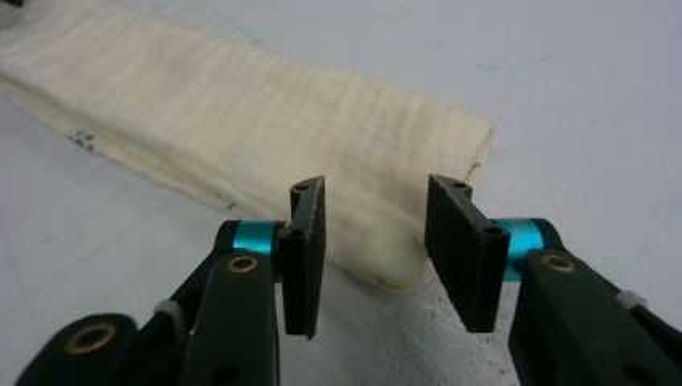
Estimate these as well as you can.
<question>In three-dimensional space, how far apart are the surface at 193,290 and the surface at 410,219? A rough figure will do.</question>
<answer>~6 centimeters</answer>
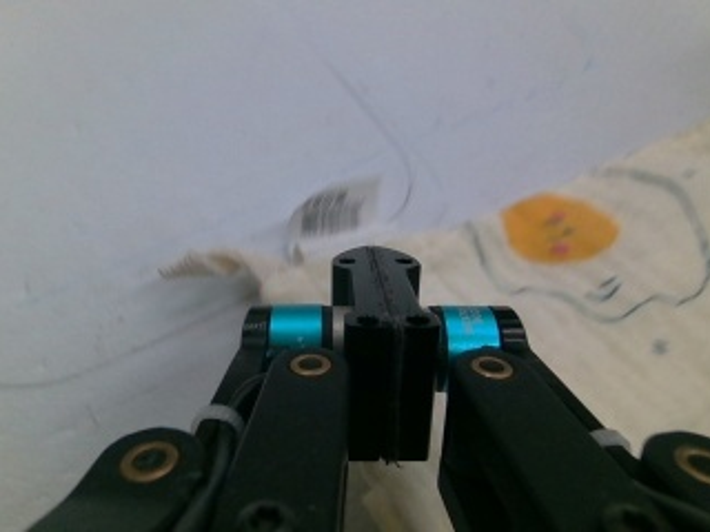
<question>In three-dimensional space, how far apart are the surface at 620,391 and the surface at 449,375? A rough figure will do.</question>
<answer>~9 centimeters</answer>
